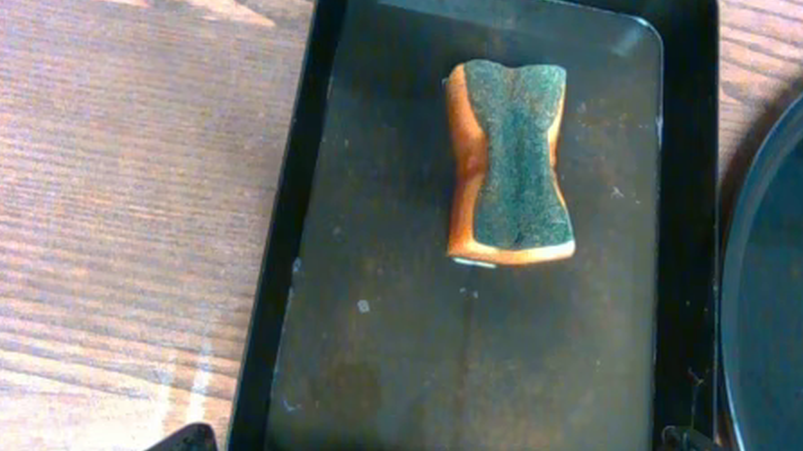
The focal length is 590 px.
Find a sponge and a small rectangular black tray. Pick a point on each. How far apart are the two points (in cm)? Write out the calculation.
Sponge: at (512, 230), depth ≈ 25.0 cm
Small rectangular black tray: at (408, 450), depth ≈ 24.8 cm
Difference in the image plane ≈ 10.3 cm
Depth difference = 25.0 - 24.8 = 0.2 cm
Distance = √(difference in the image plane² + depth difference²) = √(10.3² + 0.2²) = 10.3 cm
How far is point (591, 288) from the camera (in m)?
0.28
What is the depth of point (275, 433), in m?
0.24
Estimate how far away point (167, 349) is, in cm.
24.4
